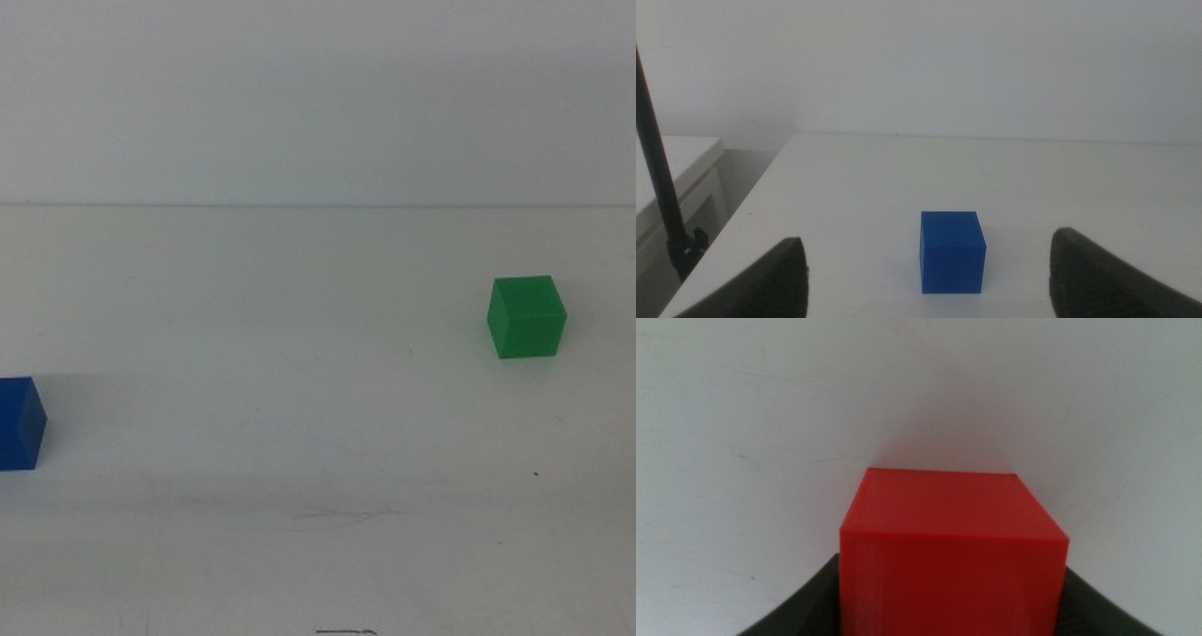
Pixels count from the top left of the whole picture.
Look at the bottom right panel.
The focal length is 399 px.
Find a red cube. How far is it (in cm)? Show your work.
Pixel: (949, 552)
Opposite edges: (839, 551), (1067, 551)
Span in the image = 1067 - 839 = 228 px
Physical span ~ 4.8 cm
Depth = focal length * physical span / span in the image = 399 * 4.8 / 228 = 8.4 cm
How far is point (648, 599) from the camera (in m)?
0.143
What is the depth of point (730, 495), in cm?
13.3
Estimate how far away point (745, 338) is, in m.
0.120
